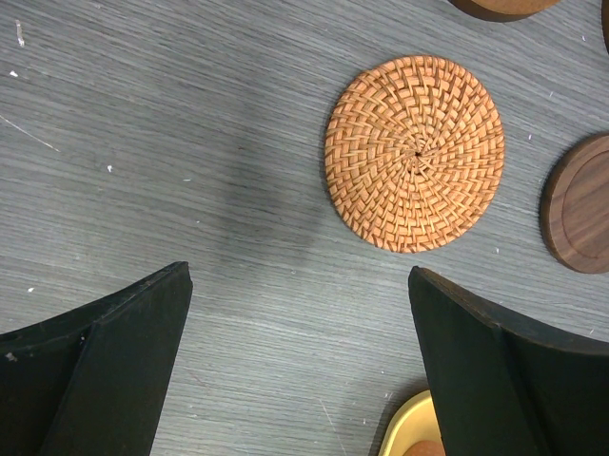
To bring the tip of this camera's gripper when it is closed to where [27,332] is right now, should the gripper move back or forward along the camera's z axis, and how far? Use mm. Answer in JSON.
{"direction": "back", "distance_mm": 72}

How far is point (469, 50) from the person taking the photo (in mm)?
203

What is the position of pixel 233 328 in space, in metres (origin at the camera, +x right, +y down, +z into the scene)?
(-0.040, 0.055, 0.207)

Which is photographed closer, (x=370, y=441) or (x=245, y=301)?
(x=245, y=301)

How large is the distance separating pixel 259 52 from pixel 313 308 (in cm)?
13.9

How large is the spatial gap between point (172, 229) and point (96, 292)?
51 millimetres

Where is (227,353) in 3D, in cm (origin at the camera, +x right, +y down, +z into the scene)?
(-4.3, 7.0, 21.0)

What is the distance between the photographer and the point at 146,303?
0.348 ft

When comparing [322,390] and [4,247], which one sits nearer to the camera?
[4,247]

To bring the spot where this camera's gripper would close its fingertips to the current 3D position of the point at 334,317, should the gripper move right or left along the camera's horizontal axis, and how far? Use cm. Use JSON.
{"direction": "right", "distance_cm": 2.0}

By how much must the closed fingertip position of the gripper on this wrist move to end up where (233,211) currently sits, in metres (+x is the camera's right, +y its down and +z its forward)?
(-0.035, -0.026, 0.046)

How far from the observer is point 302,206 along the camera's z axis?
202mm

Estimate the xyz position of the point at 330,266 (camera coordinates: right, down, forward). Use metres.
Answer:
(0.015, 0.021, 0.211)

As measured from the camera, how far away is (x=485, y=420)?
0.286 feet

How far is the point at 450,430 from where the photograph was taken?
10.8 centimetres

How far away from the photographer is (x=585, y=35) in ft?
0.705

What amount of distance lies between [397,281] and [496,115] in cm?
11.0

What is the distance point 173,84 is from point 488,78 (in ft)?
0.559

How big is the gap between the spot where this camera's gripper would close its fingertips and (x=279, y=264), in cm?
5.7

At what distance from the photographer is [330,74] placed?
0.630 feet

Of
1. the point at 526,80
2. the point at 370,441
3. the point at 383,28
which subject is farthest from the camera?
the point at 370,441

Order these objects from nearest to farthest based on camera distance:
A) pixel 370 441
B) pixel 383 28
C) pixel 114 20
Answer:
pixel 114 20, pixel 383 28, pixel 370 441

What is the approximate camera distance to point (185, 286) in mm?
142

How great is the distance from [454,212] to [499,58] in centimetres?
9.0

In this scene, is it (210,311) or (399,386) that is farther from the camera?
(399,386)

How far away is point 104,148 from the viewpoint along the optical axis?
178 mm

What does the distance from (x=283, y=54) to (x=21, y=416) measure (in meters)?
0.176
